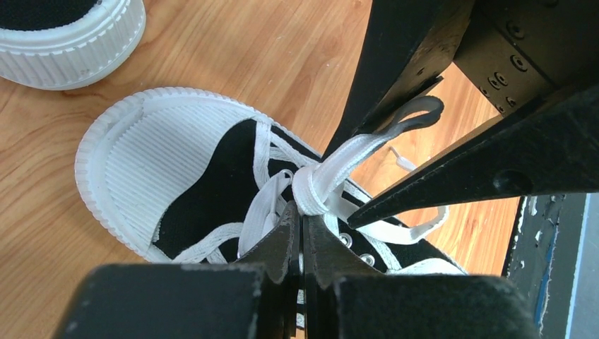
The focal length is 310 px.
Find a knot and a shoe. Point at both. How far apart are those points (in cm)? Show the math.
Knot: at (311, 204), depth ≈ 11.5 cm
Shoe: at (69, 39), depth ≈ 11.6 cm
Difference in the image plane ≈ 11.2 cm
Depth difference = 11.6 - 11.5 = 0.1 cm
Total distance = sqrt(difference in the image plane^2 + depth difference^2) = sqrt(11.2^2 + 0.1^2) = 11.2 cm
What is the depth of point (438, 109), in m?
0.11
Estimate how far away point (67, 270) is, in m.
0.14
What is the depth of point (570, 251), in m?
0.36
